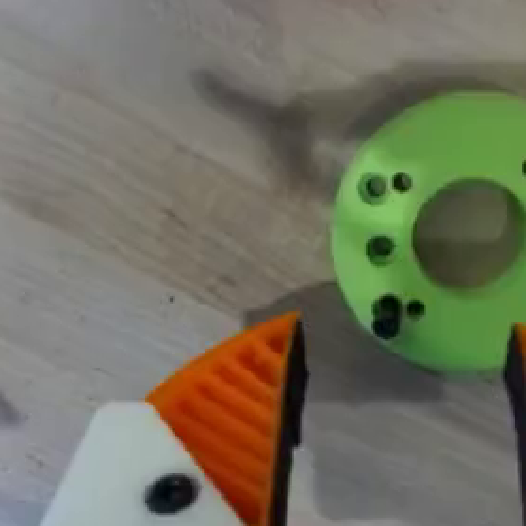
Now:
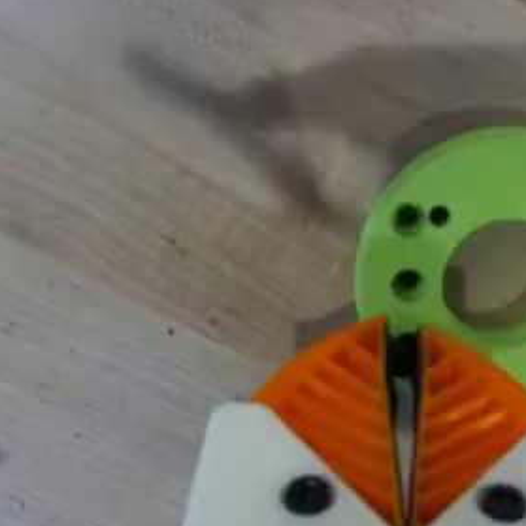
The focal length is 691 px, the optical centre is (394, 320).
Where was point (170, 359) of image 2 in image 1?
[172, 324]
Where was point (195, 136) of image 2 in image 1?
[191, 118]
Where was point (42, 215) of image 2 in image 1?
[55, 193]
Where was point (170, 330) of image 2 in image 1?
[171, 298]
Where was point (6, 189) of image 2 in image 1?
[22, 169]
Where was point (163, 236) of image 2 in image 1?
[163, 210]
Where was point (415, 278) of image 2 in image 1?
[387, 243]
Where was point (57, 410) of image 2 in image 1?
[70, 373]
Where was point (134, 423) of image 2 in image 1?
[140, 385]
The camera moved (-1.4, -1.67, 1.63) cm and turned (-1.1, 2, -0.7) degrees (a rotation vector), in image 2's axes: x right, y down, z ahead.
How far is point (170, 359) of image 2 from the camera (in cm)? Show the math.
Same point in image 1: (172, 324)
Lens distortion: small
Without the rotation = (172, 324) rotated by (1.1, -2, 0.7) degrees = (145, 308)
Disparity in y = 308 − 359 = -51 px
Pixels from centre = 308 − 320 = -12 px
Depth = (focal length × move down − pixels from centre × move ahead) ÷ disparity = (691 × (-1.67) − (-12) × 1.63) ÷ (-51) = (-1153.97 − (-19.56)) ÷ (-51) = -1134.41 ÷ (-51) = 22.2 cm
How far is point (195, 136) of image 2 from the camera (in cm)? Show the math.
Same point in image 1: (191, 118)
Lens distortion: small
Without the rotation = (191, 118) rotated by (1.1, -2, 0.7) degrees = (166, 99)
Disparity in y = 99 − 136 = -37 px
Pixels from centre = 99 − 320 = -221 px
Depth = (focal length × move down − pixels from centre × move ahead) ÷ disparity = (691 × (-1.67) − (-221) × 1.63) ÷ (-37) = (-1153.97 − (-360.23)) ÷ (-37) = -793.74 ÷ (-37) = 21.5 cm
